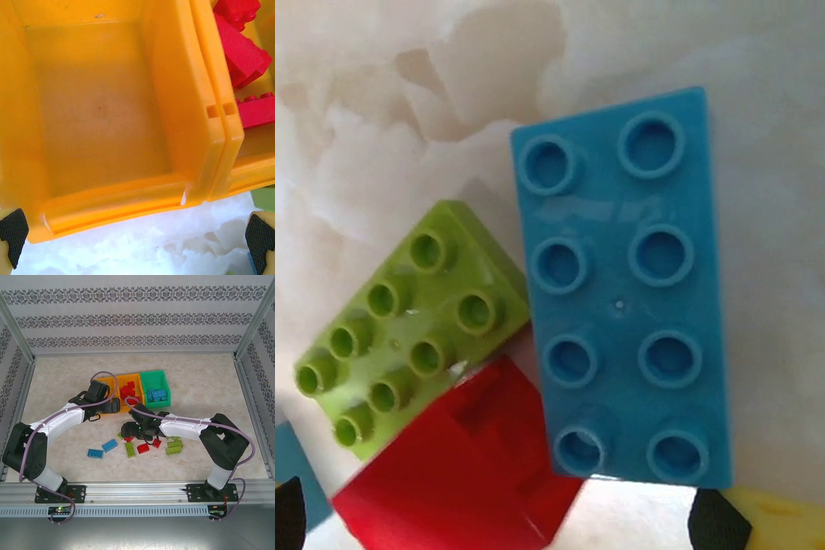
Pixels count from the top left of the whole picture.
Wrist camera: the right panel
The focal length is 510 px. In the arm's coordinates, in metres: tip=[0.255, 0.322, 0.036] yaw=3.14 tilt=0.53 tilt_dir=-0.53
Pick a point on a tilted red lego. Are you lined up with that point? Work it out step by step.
Tilted red lego: at (459, 505)
Where the gripper would land: (495, 509)
Gap right in the picture ≈ -0.006 m
Gap up in the picture ≈ 0.001 m
Picture right, in the arm's axes = (cos(yaw), sin(yaw)) = (cos(3.14), sin(3.14)) = (-1.000, 0.002)
Picture up, in the arm's axes = (-sin(yaw), cos(yaw)) = (-0.002, -1.000)
Move = gap right · picture right + gap up · picture up = -0.006 · (-1.000, 0.002) + 0.001 · (-0.002, -1.000) = (0.006, -0.001) m
Goal = tip + move = (0.255, 0.322) + (0.006, -0.001) = (0.261, 0.321) m
Distance to move = √(0.006² + (-0.001)²) = 0.006 m
Lined up (within 0.02 m)? 0.006 < 0.02, so yes
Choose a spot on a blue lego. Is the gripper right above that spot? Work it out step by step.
Blue lego: at (622, 291)
Where the gripper would land: (495, 509)
Gap right in the picture ≈ 0.020 m
Gap up in the picture ≈ 0.041 m
Picture right, in the arm's axes = (cos(yaw), sin(yaw)) = (cos(3.14), sin(3.14)) = (-1.000, 0.002)
Picture up, in the arm's axes = (-sin(yaw), cos(yaw)) = (-0.002, -1.000)
Move = gap right · picture right + gap up · picture up = 0.020 · (-1.000, 0.002) + 0.041 · (-0.002, -1.000) = (-0.020, -0.041) m
Goal = tip + move = (0.255, 0.322) + (-0.020, -0.041) = (0.235, 0.281) m
Distance to move = √((-0.020)² + (-0.041)²) = 0.046 m
Lined up (within 0.02 m)? 0.046 ≥ 0.02, so no
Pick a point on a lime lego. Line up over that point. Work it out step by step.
Lime lego: at (414, 337)
Where the gripper would land: (495, 509)
Gap right in the picture ≈ -0.028 m
Gap up in the picture ≈ 0.026 m
Picture right, in the arm's axes = (cos(yaw), sin(yaw)) = (cos(3.14), sin(3.14)) = (-1.000, 0.002)
Picture up, in the arm's axes = (-sin(yaw), cos(yaw)) = (-0.002, -1.000)
Move = gap right · picture right + gap up · picture up = -0.028 · (-1.000, 0.002) + 0.026 · (-0.002, -1.000) = (0.028, -0.026) m
Goal = tip + move = (0.255, 0.322) + (0.028, -0.026) = (0.283, 0.296) m
Distance to move = √(0.028² + (-0.026)²) = 0.038 m
Lined up before the move (within 0.02 m)? 0.038 ≥ 0.02, so no
